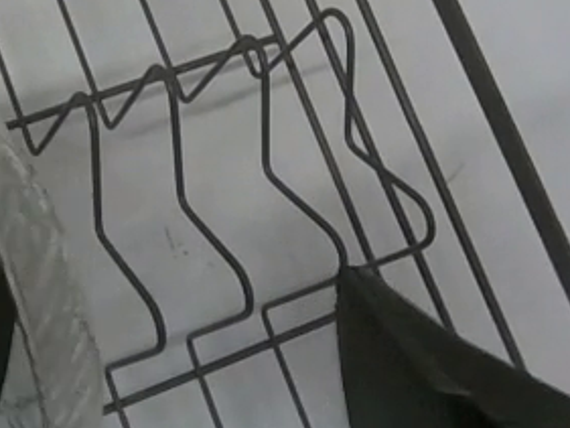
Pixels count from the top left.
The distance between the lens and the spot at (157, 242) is 0.313 m.
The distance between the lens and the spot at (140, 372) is 0.302 m.
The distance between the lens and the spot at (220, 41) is 0.333 m.
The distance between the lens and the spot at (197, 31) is 0.331 m.
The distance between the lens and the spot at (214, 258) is 0.316 m.
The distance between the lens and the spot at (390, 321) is 0.115 m.
